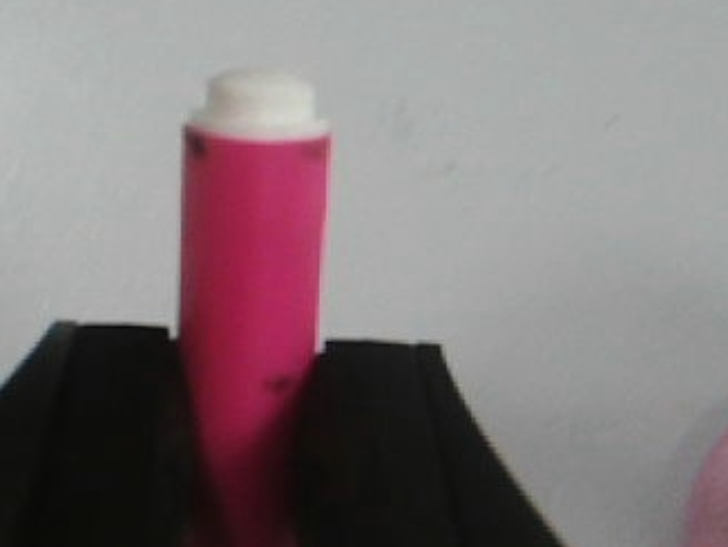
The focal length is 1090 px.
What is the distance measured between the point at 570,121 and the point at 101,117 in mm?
122

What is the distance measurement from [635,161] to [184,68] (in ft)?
0.391

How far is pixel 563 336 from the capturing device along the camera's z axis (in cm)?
27.9

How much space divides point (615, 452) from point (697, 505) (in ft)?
0.068

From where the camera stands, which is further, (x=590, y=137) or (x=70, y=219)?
(x=590, y=137)

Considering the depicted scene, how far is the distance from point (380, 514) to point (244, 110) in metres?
0.038

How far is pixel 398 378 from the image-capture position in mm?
109

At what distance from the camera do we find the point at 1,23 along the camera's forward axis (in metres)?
0.276

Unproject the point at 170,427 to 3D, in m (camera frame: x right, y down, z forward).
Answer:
(-0.018, 0.014, 0.102)

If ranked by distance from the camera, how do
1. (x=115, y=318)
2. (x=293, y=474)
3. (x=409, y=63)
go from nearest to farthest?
(x=293, y=474), (x=115, y=318), (x=409, y=63)

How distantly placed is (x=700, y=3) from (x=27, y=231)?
18.8cm

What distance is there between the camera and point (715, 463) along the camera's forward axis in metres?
0.266

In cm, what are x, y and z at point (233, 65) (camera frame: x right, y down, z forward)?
(-3.4, -5.4, 28.2)

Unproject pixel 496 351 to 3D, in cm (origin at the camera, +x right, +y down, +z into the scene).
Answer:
(3.2, 1.9, 27.6)

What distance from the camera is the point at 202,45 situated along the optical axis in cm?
28.2

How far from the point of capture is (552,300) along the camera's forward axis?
28.1 centimetres

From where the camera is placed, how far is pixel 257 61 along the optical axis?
0.283 meters

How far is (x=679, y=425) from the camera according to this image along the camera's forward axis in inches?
10.95

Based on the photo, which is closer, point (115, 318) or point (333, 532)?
point (333, 532)

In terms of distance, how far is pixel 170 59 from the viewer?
0.280 meters

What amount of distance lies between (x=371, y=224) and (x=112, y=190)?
0.217 ft

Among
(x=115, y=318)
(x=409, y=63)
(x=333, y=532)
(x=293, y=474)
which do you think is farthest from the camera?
(x=409, y=63)

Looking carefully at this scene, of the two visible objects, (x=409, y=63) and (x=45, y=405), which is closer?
(x=45, y=405)
